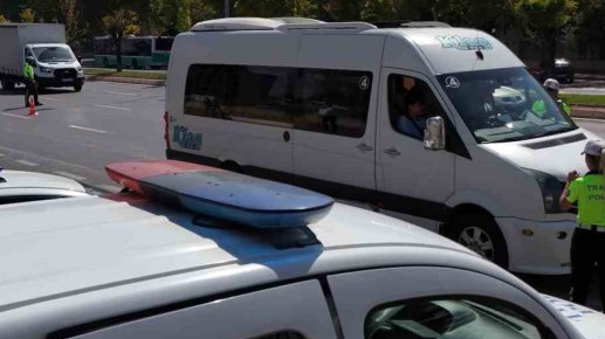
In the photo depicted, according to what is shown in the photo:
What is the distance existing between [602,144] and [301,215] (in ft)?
14.4

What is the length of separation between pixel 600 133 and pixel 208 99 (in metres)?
11.2

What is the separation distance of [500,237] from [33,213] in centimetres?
481

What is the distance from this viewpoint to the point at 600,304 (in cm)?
620

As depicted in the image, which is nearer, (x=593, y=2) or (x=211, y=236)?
(x=211, y=236)

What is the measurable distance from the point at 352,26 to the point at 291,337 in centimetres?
660

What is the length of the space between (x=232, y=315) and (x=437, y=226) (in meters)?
5.48

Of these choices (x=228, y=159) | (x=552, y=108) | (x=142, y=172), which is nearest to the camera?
(x=142, y=172)

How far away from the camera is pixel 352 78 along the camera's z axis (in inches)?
313

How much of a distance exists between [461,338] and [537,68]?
41437 mm

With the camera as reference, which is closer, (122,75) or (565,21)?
(565,21)

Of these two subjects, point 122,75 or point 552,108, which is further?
point 122,75

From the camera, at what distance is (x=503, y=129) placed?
703 centimetres

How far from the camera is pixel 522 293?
7.97 ft

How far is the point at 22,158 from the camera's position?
1550 centimetres

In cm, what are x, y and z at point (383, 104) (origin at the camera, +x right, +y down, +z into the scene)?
(81, -65, 758)

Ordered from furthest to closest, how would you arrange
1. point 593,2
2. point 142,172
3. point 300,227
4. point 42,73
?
point 593,2, point 42,73, point 142,172, point 300,227

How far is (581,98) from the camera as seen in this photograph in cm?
2364

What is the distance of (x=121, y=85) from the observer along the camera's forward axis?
125ft

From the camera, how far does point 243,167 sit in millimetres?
9448

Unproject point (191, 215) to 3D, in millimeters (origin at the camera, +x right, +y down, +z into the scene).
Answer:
(-336, 140, 2382)

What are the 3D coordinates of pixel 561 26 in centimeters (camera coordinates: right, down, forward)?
(1234, -685, 3500)

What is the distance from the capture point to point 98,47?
2470 inches
